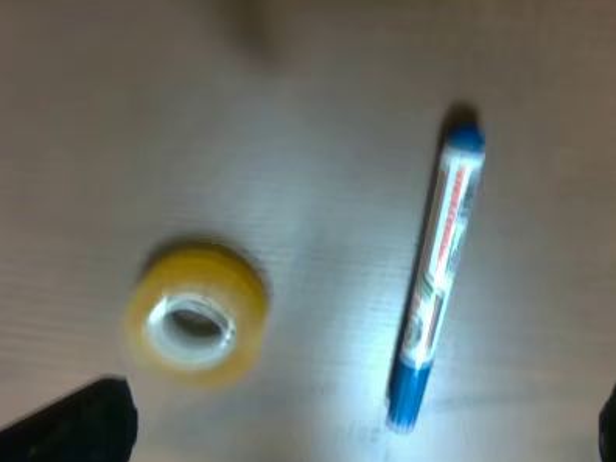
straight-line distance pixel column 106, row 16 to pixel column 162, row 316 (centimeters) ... 11.5
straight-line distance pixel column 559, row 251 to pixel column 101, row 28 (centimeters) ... 19.8
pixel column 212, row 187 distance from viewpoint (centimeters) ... 20.7
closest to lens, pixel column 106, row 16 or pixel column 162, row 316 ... pixel column 106, row 16
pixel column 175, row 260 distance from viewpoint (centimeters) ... 21.4
